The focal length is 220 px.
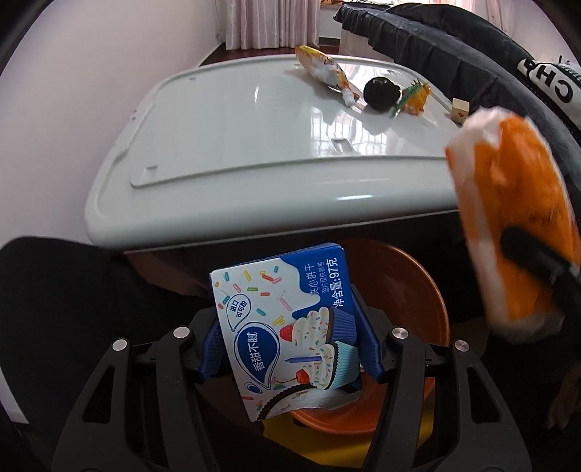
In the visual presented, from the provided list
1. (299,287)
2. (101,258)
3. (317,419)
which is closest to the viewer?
(299,287)

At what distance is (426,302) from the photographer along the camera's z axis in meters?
0.251

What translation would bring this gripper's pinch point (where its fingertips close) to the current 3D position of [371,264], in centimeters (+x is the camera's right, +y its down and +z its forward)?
(10.6, 0.3, 15.6)

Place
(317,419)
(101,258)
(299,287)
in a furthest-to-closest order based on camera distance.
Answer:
(317,419)
(101,258)
(299,287)

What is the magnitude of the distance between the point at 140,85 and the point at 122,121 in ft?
0.641

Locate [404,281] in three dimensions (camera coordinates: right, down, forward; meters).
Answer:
(0.153, 0.062, 0.274)

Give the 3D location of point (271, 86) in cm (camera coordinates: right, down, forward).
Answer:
(-3.6, -25.5, 31.7)

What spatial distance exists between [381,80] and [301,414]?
1.463 feet

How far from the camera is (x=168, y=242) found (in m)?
0.187

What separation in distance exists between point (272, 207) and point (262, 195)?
18 millimetres

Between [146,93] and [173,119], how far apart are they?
67.9cm

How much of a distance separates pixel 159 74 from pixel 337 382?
1.175m

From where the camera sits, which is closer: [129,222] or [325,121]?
[129,222]

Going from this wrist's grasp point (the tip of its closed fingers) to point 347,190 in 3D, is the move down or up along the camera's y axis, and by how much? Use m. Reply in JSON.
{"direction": "up", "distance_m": 0.077}

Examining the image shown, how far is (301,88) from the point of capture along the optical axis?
0.315m

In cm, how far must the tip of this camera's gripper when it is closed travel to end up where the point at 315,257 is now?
5.4

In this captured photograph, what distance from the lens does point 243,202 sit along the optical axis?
7.53 inches

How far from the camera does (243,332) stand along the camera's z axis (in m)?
0.079

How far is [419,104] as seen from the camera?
0.274 metres

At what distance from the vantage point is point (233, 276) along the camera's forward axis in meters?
0.082

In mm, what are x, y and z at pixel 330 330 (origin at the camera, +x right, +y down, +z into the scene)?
(15, 37, 82)

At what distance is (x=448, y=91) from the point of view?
340mm

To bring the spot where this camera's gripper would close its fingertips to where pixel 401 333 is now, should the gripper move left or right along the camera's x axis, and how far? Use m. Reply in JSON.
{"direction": "right", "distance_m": 0.042}

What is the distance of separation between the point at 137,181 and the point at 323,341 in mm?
258

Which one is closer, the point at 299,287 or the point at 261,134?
the point at 299,287

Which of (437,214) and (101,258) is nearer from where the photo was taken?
(101,258)

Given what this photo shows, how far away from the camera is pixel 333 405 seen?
0.078m
